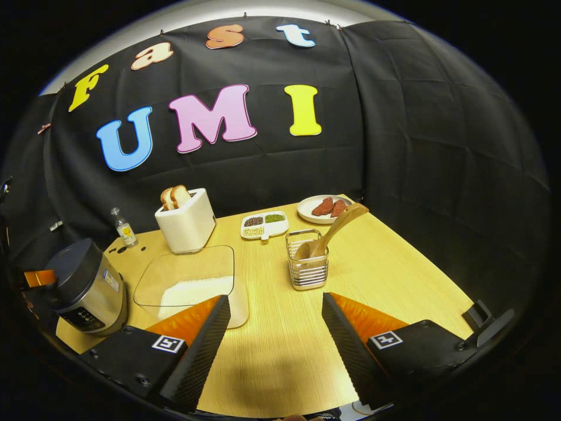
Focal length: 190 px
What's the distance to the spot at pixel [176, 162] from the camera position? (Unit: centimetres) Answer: Approximately 74.3 centimetres
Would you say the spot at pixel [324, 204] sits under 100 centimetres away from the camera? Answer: Yes
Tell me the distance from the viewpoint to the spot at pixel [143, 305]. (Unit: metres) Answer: Approximately 0.230 metres
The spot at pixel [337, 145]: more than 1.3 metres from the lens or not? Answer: No
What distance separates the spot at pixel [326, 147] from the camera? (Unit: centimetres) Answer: Approximately 92.2 centimetres
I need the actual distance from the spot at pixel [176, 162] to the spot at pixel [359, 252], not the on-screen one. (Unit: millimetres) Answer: Approximately 835 millimetres
